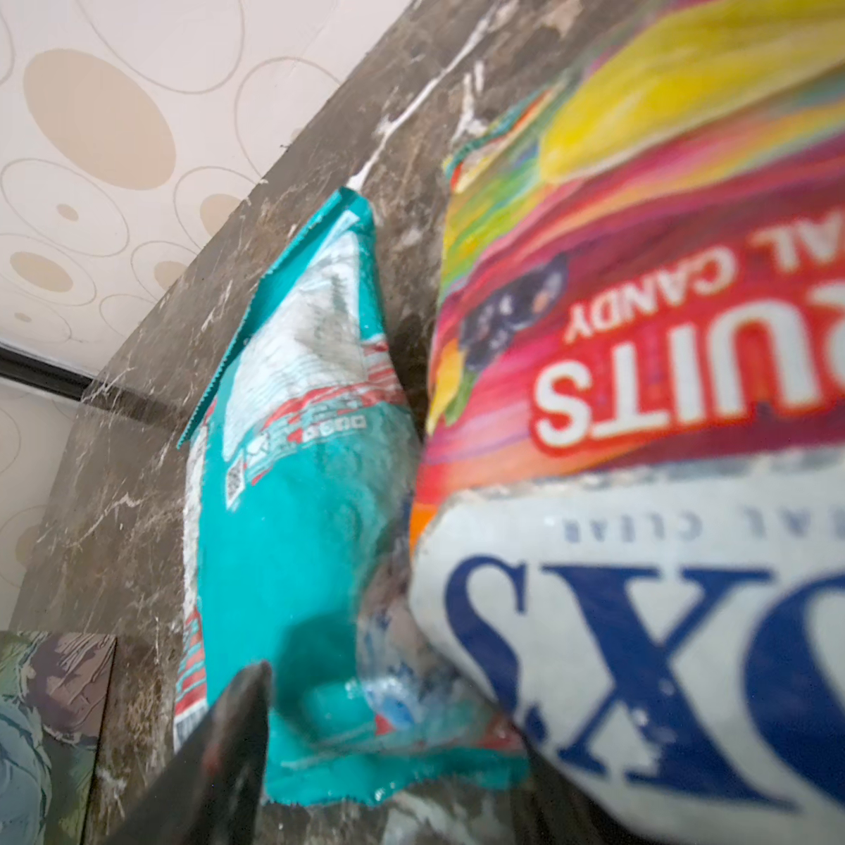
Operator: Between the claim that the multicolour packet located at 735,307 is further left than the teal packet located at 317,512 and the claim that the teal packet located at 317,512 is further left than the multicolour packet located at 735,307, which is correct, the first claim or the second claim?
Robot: the second claim
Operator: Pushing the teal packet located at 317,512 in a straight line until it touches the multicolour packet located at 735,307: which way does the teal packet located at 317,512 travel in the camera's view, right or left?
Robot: right
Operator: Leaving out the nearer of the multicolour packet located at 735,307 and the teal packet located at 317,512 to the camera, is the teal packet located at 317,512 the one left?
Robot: yes
